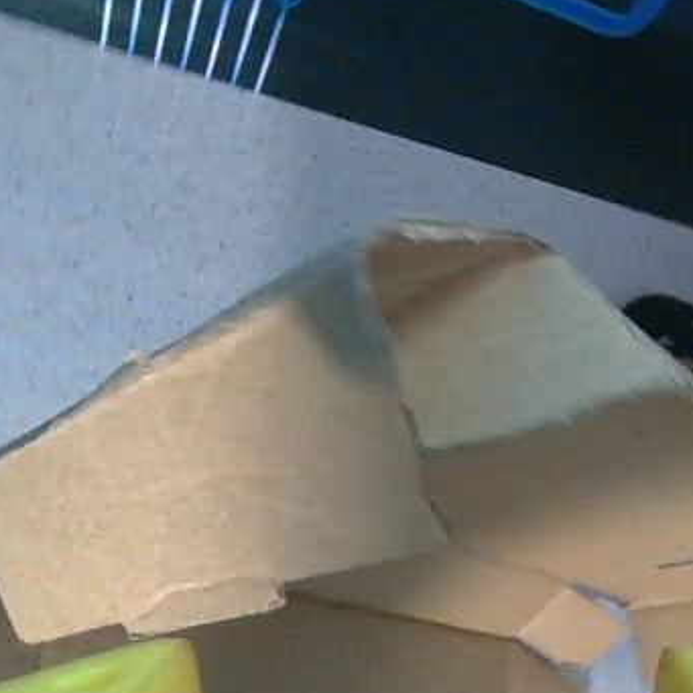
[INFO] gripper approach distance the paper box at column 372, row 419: 0.044 m
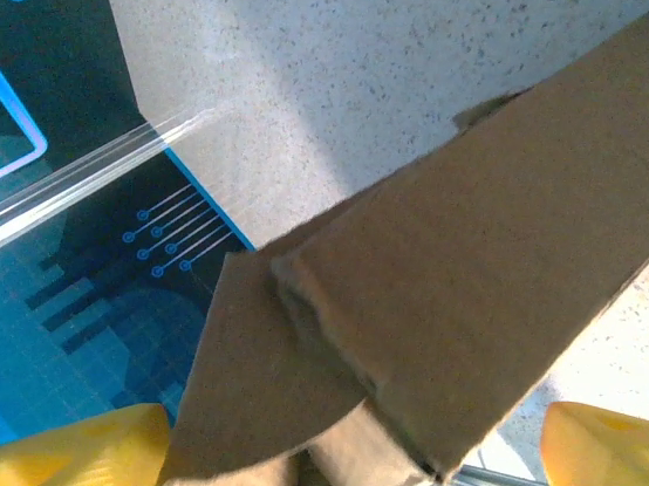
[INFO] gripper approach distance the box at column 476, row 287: 0.014 m
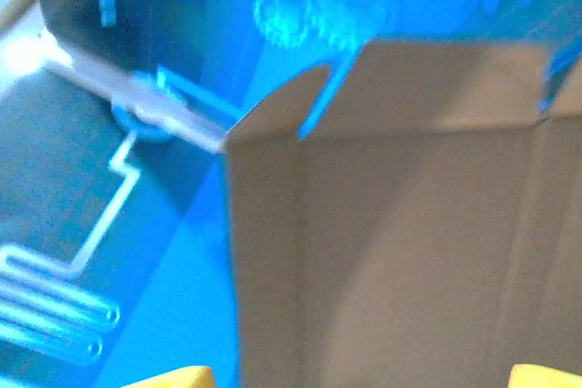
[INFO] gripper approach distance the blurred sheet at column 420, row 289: 0.151 m
